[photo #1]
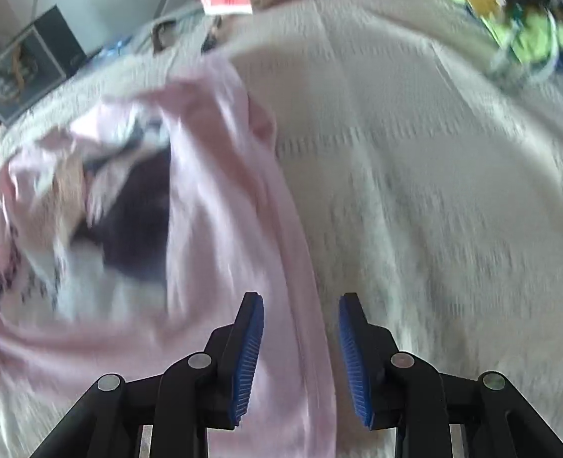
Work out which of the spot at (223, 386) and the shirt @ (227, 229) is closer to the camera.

The spot at (223, 386).

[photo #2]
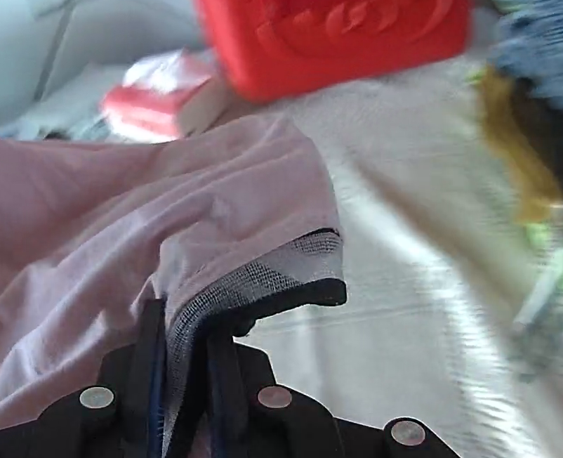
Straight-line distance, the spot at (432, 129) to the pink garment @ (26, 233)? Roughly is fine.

38 cm.

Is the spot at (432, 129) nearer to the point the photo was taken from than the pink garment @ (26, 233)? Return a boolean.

False

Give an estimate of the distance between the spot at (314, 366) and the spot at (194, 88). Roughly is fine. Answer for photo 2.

30 cm.

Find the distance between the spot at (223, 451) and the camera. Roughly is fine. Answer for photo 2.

7 cm.

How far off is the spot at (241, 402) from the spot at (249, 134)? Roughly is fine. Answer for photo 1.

19 cm.

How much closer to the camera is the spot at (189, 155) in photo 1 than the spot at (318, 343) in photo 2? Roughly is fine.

9 cm.

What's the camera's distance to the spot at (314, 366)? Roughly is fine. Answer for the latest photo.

30 cm.

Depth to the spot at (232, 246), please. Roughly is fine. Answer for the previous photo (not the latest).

18 cm.

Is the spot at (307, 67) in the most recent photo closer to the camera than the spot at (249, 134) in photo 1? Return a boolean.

False

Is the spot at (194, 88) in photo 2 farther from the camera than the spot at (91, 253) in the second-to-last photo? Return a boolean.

True

